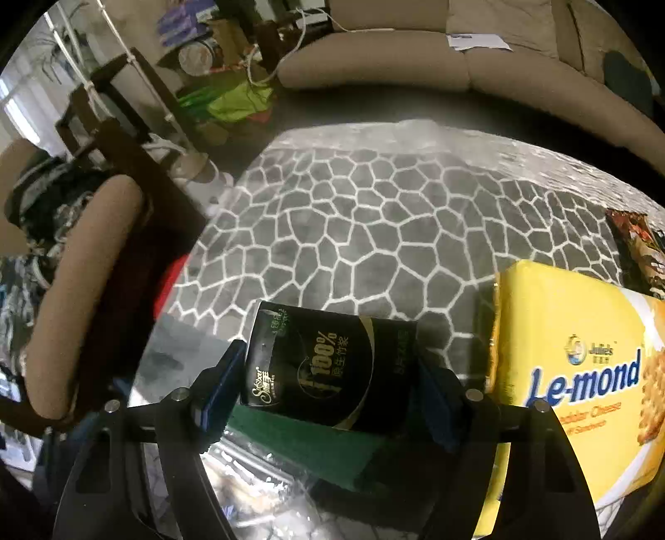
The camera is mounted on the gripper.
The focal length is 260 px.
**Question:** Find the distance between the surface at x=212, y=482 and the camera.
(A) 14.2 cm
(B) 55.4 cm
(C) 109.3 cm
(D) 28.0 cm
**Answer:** A

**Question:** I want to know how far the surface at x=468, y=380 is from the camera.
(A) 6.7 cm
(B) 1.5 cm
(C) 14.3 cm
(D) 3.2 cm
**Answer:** C

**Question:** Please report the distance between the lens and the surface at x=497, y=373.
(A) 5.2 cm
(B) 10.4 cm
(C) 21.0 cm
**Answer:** B

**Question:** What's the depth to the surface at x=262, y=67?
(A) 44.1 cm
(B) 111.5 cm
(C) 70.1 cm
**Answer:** C

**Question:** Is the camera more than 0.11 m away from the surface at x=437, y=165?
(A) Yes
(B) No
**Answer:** A

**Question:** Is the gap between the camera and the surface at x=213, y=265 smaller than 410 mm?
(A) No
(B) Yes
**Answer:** B

